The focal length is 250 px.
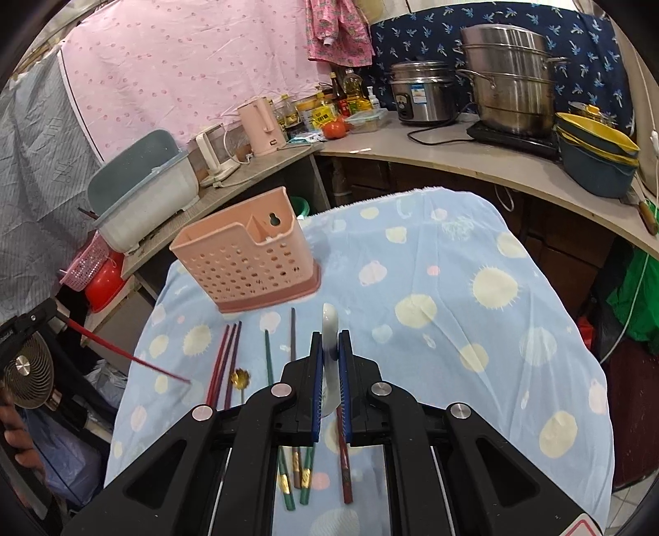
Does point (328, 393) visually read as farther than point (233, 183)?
No

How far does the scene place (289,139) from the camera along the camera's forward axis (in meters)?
1.03

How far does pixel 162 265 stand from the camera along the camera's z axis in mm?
695

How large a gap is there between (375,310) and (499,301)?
0.16 meters

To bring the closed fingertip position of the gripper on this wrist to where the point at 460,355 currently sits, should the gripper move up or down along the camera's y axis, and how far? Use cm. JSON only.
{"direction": "down", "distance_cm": 4.6}

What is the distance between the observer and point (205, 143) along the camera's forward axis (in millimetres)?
753

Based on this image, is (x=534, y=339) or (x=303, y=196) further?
(x=303, y=196)

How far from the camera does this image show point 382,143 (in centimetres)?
72.9

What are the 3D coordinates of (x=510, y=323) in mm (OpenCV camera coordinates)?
(203, 52, 236)

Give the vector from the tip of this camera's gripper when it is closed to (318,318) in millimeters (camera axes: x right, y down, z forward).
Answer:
(-19, 19, 208)

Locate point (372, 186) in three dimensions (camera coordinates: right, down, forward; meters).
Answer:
(0.161, -0.353, 0.949)

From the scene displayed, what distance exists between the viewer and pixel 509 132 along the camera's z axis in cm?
48.7

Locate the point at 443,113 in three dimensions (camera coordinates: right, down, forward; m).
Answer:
(0.407, -0.596, 0.724)

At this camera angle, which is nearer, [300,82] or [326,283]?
[326,283]

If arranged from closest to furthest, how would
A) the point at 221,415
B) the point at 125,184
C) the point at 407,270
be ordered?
the point at 221,415, the point at 407,270, the point at 125,184

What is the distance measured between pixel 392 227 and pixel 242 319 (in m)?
0.28

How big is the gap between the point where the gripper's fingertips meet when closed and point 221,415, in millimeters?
75

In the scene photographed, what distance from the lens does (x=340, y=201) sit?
1099mm

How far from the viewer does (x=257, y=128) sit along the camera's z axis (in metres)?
0.88

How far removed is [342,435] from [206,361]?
23.4cm

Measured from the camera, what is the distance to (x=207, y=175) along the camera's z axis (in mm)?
930

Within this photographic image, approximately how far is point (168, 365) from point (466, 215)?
1.827 ft

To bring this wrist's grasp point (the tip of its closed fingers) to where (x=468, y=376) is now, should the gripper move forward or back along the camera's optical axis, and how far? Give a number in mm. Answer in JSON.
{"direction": "forward", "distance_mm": 89}

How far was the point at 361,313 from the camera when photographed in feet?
1.05

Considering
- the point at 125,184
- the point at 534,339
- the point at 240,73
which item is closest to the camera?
the point at 534,339

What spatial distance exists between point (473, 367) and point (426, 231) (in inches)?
8.90

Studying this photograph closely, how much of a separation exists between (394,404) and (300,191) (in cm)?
109.2
